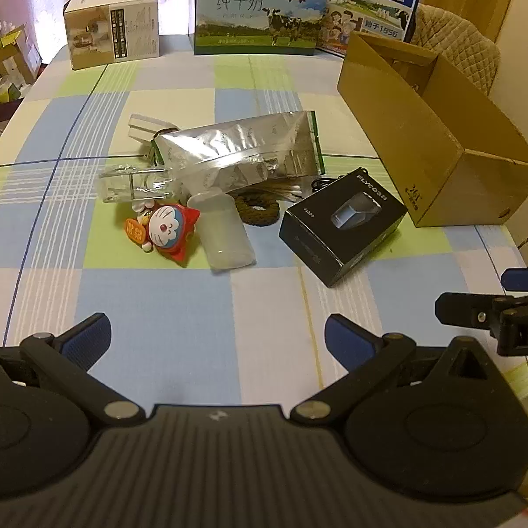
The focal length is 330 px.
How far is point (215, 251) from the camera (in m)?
0.322
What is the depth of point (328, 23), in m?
0.605
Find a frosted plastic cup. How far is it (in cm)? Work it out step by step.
Pixel: (221, 232)
Edge pixels: (206, 191), (235, 268)
Apparent size = √((235 - 206)² + (268 - 191)²) = 82 px
Physical size ≈ 8.5 cm
Depth = focal length × physical size / apparent size = 330 × 8.5 / 82 = 34.2 cm
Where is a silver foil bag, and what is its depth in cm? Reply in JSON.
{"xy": [236, 155], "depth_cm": 33.7}
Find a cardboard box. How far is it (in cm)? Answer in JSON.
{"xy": [458, 162], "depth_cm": 27.3}
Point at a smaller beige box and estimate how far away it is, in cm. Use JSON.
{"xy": [112, 26], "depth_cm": 50.3}
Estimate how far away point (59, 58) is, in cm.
59.3
